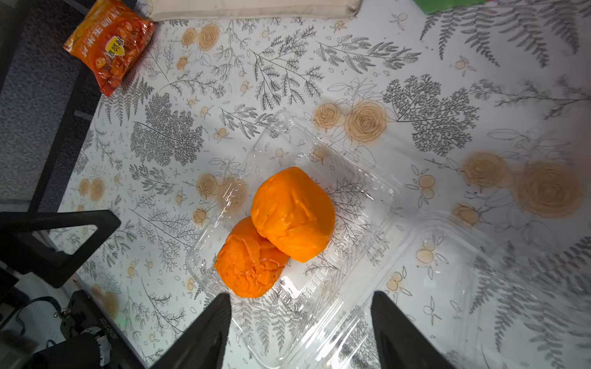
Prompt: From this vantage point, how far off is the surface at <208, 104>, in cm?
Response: approx. 28.8 centimeters

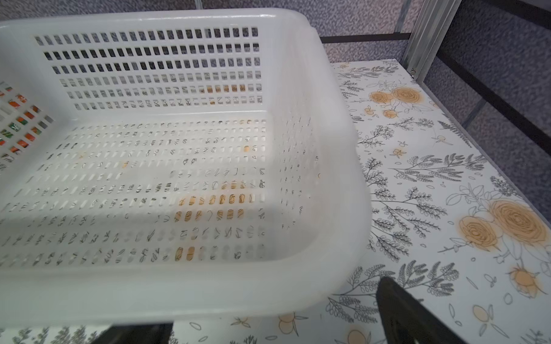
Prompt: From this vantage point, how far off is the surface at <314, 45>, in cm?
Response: approx. 17.0 centimeters

